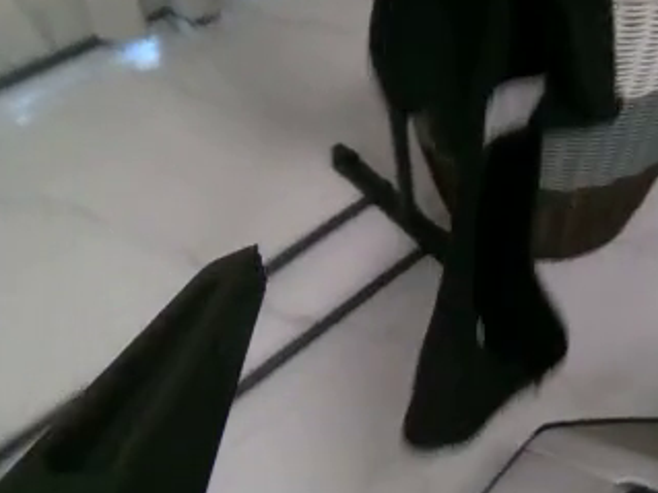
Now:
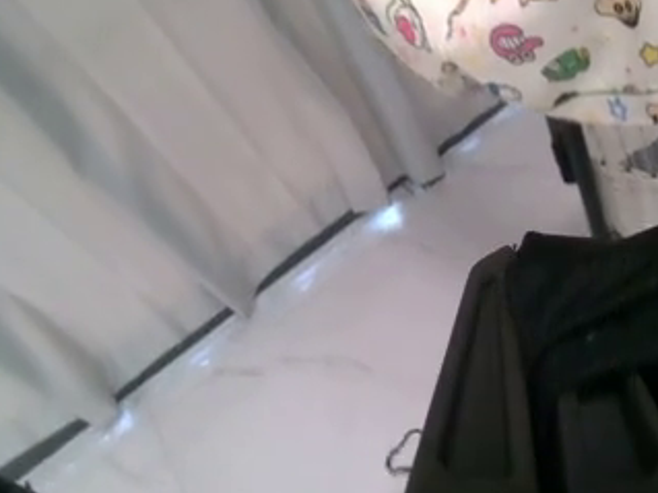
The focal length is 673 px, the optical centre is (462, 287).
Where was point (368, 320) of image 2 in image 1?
[103, 163]
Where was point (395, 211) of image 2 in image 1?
[152, 46]
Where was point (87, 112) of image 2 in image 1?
out of view
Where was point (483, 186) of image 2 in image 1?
[265, 36]
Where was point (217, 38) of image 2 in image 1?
out of view
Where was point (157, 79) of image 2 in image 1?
out of view
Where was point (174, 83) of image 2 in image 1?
out of view
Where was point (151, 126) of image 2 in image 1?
out of view
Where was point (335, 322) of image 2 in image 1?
[58, 162]
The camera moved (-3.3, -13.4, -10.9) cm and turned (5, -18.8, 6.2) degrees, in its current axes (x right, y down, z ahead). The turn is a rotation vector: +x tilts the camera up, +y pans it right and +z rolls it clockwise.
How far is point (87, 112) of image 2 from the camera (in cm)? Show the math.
In image 1: out of view, so can't triangulate
Estimated depth: about 118.3 cm
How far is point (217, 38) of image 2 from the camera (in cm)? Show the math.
In image 1: out of view, so can't triangulate
Estimated depth: about 125.3 cm
